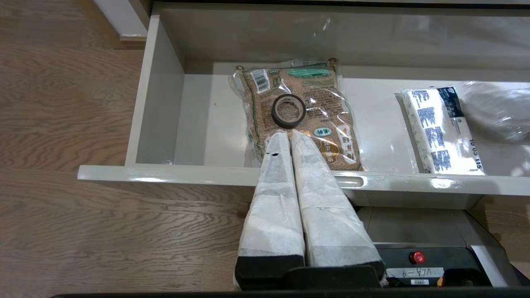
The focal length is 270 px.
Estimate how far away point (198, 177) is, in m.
0.313
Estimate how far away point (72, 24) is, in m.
1.113
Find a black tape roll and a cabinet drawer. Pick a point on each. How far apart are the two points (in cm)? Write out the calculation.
Black tape roll: at (284, 123), depth ≈ 49.4 cm
Cabinet drawer: at (402, 48), depth ≈ 52.3 cm
Gap across the image ≈ 27.9 cm
Depth gap = 52.3 - 49.4 = 2.9 cm
Total distance = √(gap across the image² + depth gap²) = √(27.9² + 2.9²) = 28.1 cm
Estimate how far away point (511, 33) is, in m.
0.471
